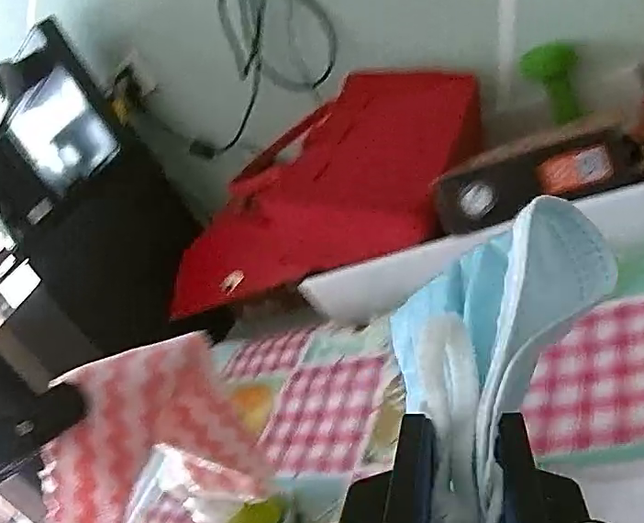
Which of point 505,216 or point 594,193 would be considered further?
point 505,216

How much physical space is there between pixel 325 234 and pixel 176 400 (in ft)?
1.260

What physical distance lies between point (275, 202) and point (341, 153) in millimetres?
98

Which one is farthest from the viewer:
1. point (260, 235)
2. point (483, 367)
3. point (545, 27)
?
point (260, 235)

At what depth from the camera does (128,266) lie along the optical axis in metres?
0.879

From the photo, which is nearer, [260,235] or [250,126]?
[260,235]

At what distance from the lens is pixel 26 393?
0.817 m

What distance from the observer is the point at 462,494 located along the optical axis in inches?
3.96

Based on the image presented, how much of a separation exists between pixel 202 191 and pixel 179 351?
2.807ft

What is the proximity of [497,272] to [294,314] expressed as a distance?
75.8 centimetres

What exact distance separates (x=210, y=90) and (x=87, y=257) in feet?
1.127

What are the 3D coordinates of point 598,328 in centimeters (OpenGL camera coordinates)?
(19.7, -4.8, -36.6)

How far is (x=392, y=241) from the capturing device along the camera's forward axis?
1.884 feet

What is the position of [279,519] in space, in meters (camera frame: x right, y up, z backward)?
(-0.040, -0.193, -0.396)

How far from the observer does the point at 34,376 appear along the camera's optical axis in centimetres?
100.5

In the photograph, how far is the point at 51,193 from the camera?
873 mm

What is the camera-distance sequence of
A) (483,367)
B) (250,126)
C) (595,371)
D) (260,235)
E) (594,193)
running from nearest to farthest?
1. (483,367)
2. (595,371)
3. (594,193)
4. (260,235)
5. (250,126)

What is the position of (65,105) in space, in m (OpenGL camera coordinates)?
(-0.475, 0.275, -0.918)

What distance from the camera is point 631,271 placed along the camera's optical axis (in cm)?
38.6

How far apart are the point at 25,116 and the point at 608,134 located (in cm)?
97.6

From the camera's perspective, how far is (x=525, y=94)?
0.708 m

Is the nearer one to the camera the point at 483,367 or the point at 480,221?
the point at 483,367

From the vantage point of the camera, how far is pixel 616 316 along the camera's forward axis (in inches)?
14.33
